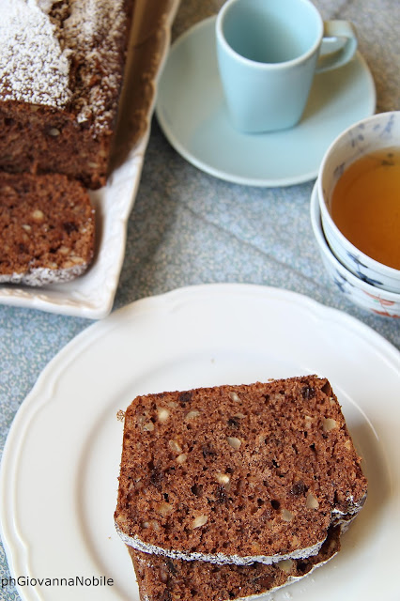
**Question:** Depth of the teacup handle at (336,45) from the viewer?
1) 19 inches 2) 12 inches
**Answer:** 1

**Question:** Depth of the light blue saucer at (244,150) from the viewer?
1) 20 inches 2) 30 inches 3) 46 inches
**Answer:** 1

**Question:** Depth of the chocolate loaf cake at (237,471) from the viewer?
1) 47 inches 2) 33 inches 3) 16 inches 4) 23 inches
**Answer:** 3

